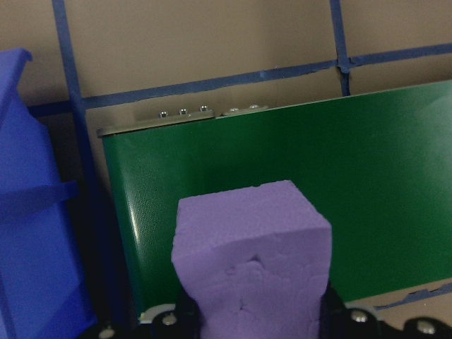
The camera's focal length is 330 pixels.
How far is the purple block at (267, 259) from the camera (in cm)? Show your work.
Physical span ≈ 6.4 cm
Edges: (171, 259), (330, 259)
Span in pixels = 330 − 171 = 159 px
Depth = focal length × physical span / span in pixels = 330 × 6.4 / 159 = 13.3 cm
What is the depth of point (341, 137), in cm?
21.7
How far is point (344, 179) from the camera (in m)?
0.220
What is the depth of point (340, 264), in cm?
22.2
